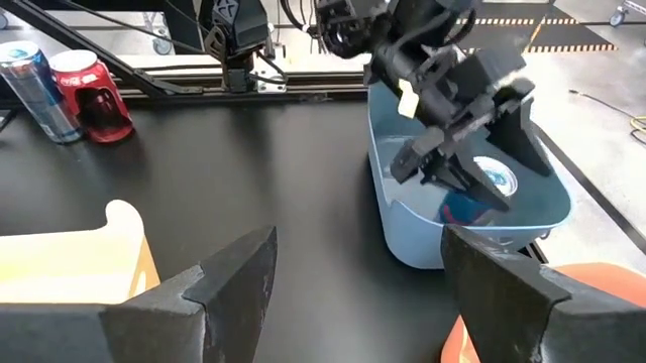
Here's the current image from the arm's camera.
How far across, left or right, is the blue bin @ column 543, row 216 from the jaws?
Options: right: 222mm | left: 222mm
right: 222mm
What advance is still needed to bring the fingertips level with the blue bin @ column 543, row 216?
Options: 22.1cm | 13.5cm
22.1cm
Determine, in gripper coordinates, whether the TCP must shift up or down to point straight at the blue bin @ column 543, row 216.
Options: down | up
down
